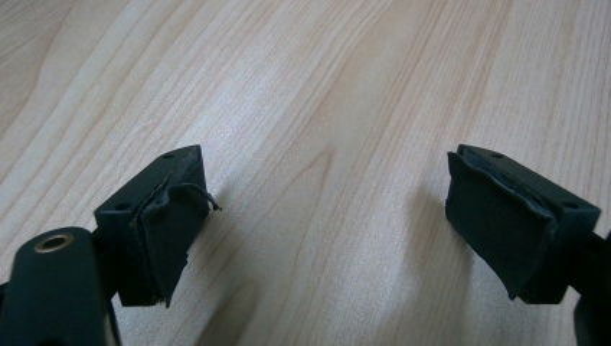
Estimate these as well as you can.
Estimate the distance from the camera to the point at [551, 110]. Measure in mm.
About 117 millimetres.

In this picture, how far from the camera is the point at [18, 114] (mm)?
About 115 millimetres.

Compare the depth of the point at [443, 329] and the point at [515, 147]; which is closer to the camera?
The point at [443, 329].

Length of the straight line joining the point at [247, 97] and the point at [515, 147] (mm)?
About 99 millimetres.

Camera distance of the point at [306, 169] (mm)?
About 107 millimetres.

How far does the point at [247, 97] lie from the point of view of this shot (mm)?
About 119 millimetres.

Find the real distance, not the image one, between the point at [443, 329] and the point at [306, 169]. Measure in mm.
About 62 millimetres.

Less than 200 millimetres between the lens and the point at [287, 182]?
Yes.

